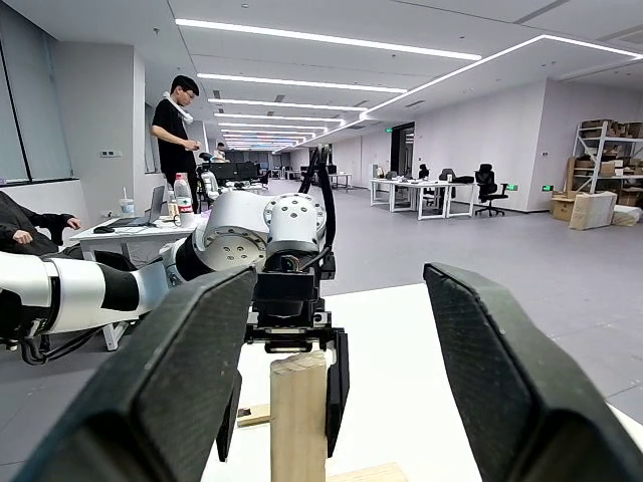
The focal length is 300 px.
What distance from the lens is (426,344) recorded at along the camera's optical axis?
2.098 feet

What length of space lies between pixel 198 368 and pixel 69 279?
302 mm

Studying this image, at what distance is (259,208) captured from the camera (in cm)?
27.6

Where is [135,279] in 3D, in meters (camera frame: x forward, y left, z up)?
(0.332, 0.218, -0.026)

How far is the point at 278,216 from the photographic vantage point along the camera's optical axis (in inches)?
10.39

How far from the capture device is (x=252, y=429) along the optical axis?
1.460ft

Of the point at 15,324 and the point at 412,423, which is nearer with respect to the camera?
the point at 15,324

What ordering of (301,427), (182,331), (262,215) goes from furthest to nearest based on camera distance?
1. (262,215)
2. (301,427)
3. (182,331)

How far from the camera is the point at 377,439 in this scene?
0.425 m

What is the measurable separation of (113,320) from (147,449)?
0.333 m

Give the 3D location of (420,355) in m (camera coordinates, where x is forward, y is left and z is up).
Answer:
(0.606, -0.170, -0.199)

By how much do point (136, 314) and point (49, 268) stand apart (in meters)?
0.089

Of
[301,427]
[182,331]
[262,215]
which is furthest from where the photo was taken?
[262,215]

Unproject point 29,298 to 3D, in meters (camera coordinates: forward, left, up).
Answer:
(0.254, 0.257, -0.036)

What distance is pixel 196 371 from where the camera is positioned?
67mm

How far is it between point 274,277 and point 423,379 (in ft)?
1.481

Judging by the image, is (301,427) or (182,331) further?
(301,427)

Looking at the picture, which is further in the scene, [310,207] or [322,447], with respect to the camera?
[310,207]

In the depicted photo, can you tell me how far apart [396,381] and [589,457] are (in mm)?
530

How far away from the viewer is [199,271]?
302 mm

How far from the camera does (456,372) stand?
8.0 cm

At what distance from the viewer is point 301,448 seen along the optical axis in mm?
204

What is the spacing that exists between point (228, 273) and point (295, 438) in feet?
0.537
